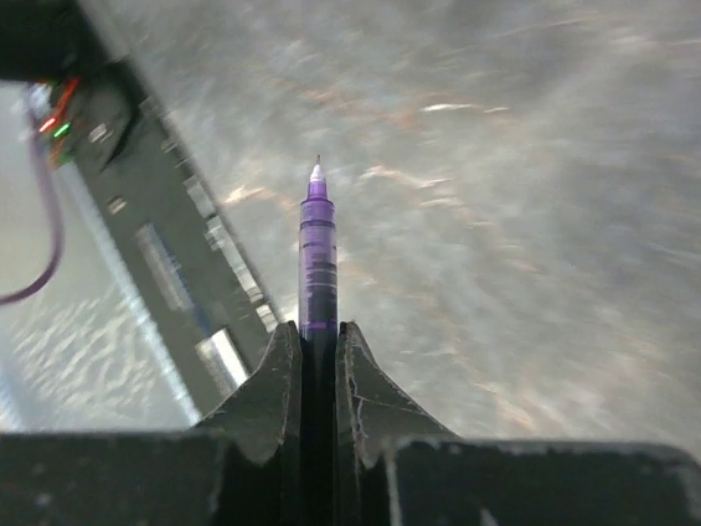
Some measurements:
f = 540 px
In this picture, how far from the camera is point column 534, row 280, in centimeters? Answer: Around 22.4 centimeters
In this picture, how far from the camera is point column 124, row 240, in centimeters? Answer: Around 40.4 centimeters
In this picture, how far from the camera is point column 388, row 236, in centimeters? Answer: Around 26.4 centimeters
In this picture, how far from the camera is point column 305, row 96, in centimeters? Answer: Around 28.1 centimeters
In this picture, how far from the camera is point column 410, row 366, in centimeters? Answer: Around 26.8 centimeters
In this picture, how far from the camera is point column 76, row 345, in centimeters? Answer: Around 48.6 centimeters
